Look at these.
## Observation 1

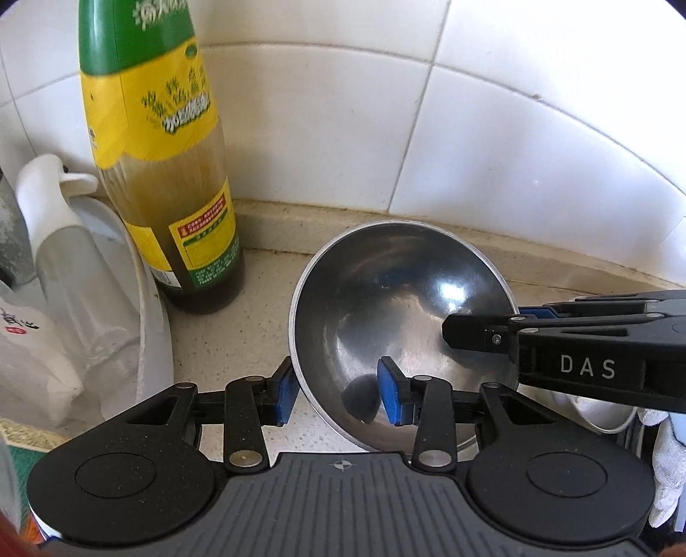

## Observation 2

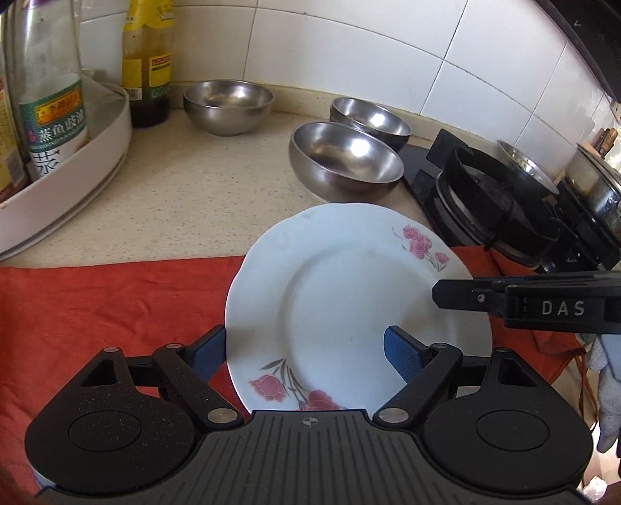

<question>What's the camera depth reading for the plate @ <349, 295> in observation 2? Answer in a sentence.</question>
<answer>Along the camera's viewing axis, the plate @ <349, 295> in observation 2 is 18.2 centimetres out.</answer>
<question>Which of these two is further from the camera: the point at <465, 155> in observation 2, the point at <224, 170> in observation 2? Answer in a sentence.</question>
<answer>Between the point at <465, 155> in observation 2 and the point at <224, 170> in observation 2, the more distant from the lens is the point at <465, 155> in observation 2.</answer>
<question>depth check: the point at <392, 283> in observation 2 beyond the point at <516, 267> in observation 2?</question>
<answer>no</answer>
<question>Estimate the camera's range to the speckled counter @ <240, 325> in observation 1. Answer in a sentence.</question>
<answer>Along the camera's viewing axis, the speckled counter @ <240, 325> in observation 1 is 24.3 centimetres out.</answer>
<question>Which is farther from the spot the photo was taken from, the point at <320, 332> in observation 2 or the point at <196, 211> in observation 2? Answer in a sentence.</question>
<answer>Out of the point at <320, 332> in observation 2 and the point at <196, 211> in observation 2, the one further from the camera is the point at <196, 211> in observation 2.</answer>
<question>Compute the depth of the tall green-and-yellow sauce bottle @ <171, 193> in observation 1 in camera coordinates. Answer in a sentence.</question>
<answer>Seen from the camera, the tall green-and-yellow sauce bottle @ <171, 193> in observation 1 lies at a depth of 14.4 centimetres.</answer>
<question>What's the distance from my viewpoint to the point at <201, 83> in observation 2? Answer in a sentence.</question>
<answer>The point at <201, 83> in observation 2 sits 32.7 centimetres from the camera.</answer>
